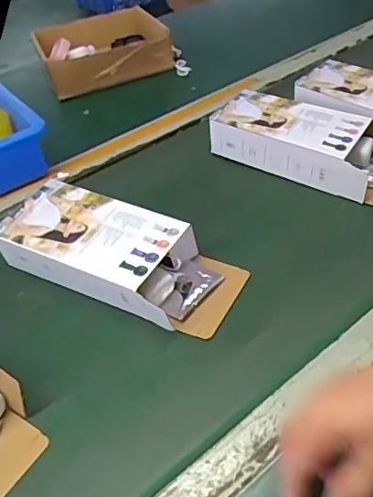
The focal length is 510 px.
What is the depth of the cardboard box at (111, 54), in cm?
91.7
